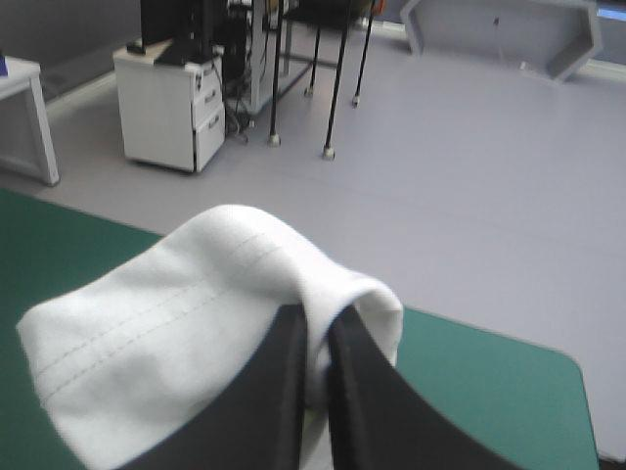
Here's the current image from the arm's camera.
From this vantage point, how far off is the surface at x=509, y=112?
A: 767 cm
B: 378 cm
B: 378 cm
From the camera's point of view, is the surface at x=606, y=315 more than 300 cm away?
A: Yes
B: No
B: No
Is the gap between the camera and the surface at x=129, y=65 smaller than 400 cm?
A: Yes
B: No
A: Yes
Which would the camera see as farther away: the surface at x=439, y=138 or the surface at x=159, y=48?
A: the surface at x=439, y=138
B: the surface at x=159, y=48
A: the surface at x=439, y=138
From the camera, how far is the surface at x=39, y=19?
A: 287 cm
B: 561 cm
A: 287 cm
